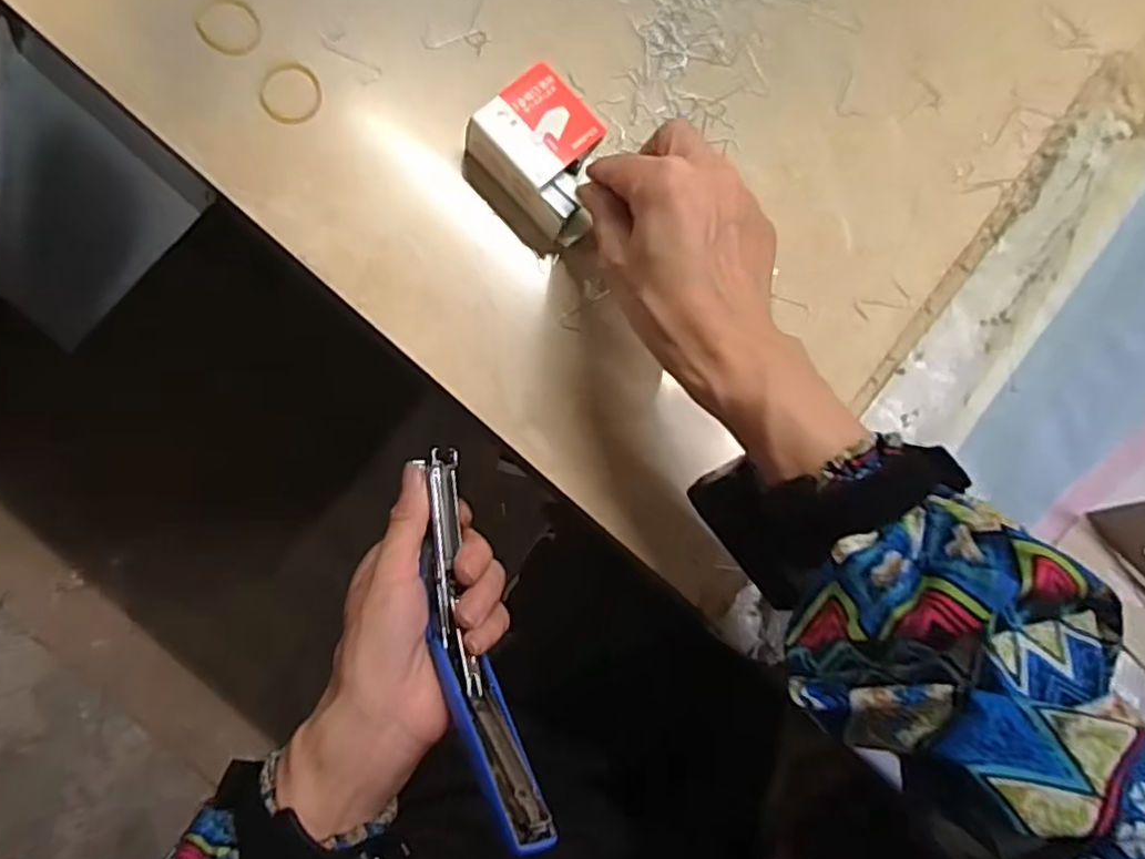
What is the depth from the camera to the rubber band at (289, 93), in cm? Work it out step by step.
Edge pixels: (257, 95), (322, 95)
Actual size parallel to the image plane ≈ 3.5 cm
Size in the image = 322 - 257 = 65 px
Focal length ≈ 730 px
Distance from the camera = focal length · actual size / size in the image = 730 · 3.5 / 65 = 39.3 cm
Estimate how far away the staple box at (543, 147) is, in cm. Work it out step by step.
Edge pixels: (480, 106), (586, 233)
Actual size parallel to the image plane ≈ 8.8 cm
Size in the image = √((586 - 480)² + (233 - 106)²) = 165 px
Distance from the camera = focal length · actual size / size in the image = 730 · 8.8 / 165 = 38.9 cm
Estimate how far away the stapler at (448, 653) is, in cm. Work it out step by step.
Edge pixels: (425, 461), (527, 856)
Actual size parallel to the image plane ≈ 18.3 cm
Size in the image = √((527 - 425)² + (856 - 461)²) = 408 px
Distance from the camera = focal length · actual size / size in the image = 730 · 18.3 / 408 = 32.7 cm
